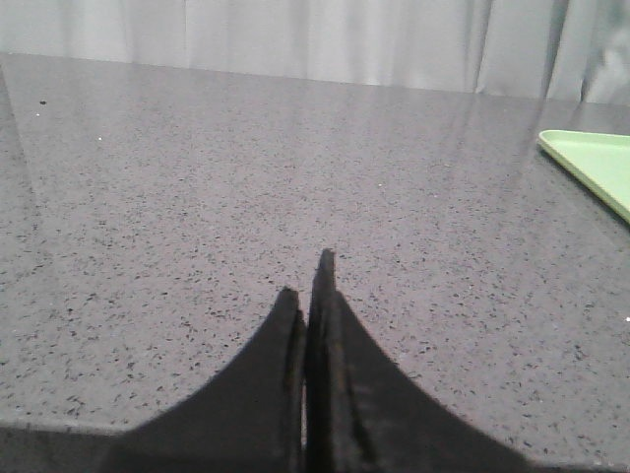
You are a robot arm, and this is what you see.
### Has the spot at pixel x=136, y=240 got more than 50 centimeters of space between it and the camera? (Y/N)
N

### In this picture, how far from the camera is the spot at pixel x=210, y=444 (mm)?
58 millimeters

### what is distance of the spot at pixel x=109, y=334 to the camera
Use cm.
21.5 centimeters

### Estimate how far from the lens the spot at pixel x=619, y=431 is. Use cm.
18.8 centimeters

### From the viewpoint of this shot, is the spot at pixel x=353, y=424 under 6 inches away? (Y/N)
Y

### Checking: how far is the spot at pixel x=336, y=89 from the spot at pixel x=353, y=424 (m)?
0.673 meters

